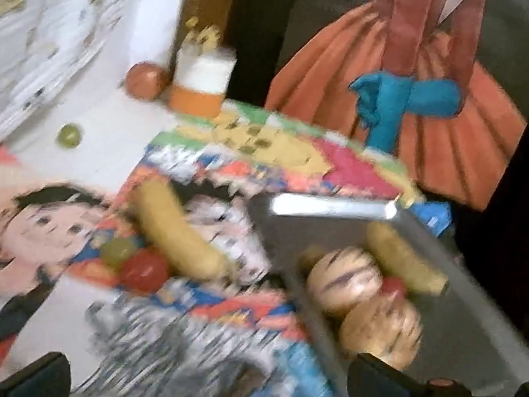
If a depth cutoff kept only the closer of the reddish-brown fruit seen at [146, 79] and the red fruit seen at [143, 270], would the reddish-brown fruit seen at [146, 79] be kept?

No

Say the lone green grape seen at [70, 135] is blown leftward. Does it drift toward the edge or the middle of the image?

The edge

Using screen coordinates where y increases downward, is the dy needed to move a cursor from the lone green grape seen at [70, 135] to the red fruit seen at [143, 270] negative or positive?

Positive

